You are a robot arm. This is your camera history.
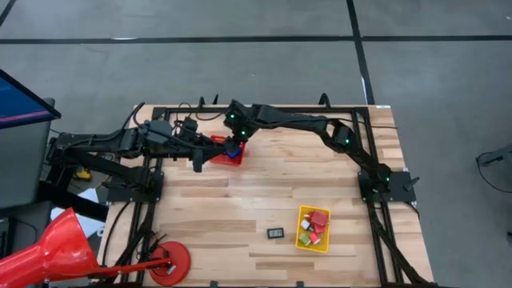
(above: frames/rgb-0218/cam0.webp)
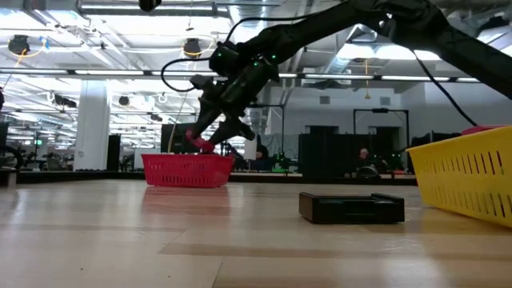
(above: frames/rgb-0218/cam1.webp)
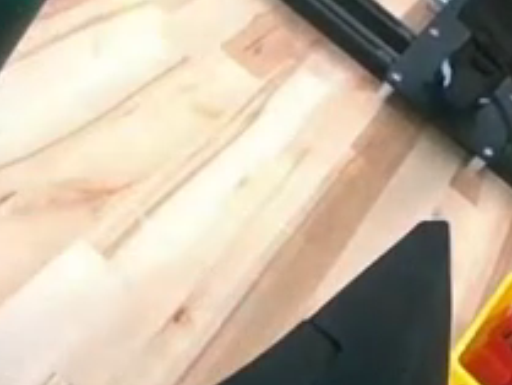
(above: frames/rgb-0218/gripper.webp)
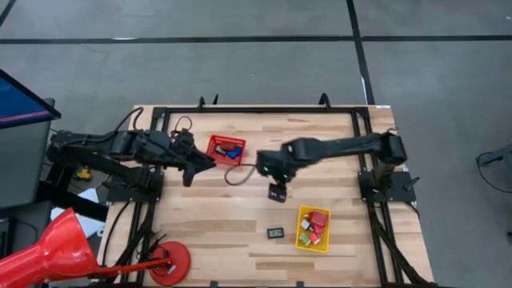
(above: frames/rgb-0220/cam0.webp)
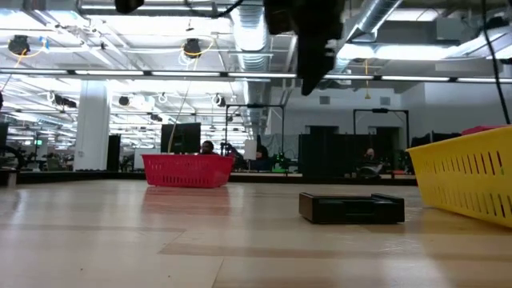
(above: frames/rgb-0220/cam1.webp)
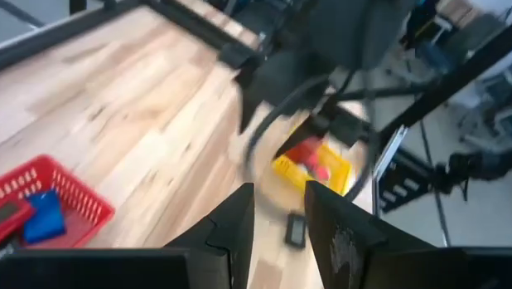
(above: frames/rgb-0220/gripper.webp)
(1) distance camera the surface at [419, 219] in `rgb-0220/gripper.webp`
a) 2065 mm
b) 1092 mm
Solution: a
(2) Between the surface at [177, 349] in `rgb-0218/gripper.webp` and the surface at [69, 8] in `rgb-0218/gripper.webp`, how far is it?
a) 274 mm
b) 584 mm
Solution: a
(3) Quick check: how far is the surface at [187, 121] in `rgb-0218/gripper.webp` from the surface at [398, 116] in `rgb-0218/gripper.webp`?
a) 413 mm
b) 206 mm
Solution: b
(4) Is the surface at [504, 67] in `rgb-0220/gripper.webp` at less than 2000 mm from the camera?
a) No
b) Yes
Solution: a
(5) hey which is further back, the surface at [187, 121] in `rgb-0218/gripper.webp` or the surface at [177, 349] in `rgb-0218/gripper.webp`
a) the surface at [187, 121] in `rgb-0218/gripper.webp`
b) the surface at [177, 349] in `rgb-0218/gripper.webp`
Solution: a
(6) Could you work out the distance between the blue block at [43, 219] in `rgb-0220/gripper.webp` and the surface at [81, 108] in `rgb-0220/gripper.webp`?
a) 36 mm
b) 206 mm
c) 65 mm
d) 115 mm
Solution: b
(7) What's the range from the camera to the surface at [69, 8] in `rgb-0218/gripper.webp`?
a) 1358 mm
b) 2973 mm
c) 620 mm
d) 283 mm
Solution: c
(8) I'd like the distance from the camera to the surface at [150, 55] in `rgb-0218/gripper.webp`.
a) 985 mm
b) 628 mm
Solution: b
